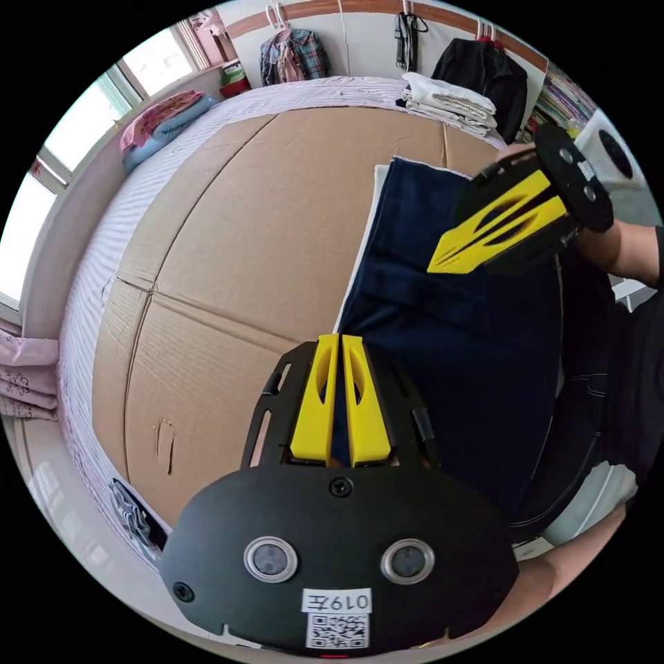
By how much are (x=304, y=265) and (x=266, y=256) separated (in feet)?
0.344

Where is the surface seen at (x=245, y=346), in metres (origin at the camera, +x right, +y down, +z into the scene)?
(-0.194, 0.020, 0.401)

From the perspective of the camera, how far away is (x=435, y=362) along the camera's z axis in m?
0.322

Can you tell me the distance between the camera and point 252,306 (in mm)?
414

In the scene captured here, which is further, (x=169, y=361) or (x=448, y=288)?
(x=169, y=361)

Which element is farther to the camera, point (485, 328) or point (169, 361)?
point (169, 361)

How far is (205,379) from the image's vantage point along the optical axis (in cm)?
40.2

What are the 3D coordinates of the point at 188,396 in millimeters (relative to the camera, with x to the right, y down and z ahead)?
(-373, 152, 402)

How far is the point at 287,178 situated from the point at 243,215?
0.183m

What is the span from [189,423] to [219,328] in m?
0.265

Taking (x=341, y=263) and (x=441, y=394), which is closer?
(x=441, y=394)

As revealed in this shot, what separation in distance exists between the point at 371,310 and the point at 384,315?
2.5 cm

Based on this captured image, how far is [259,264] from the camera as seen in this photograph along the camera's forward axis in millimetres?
430

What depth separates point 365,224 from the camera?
1.358 ft

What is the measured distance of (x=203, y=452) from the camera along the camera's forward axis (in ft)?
1.229

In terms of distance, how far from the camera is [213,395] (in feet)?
1.292

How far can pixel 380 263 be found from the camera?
1.142 ft

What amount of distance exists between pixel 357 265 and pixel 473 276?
0.819 feet

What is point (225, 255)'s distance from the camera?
450mm

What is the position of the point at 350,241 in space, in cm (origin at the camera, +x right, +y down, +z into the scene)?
(3.6, -21.5, 41.1)

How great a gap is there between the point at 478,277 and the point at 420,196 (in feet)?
0.772
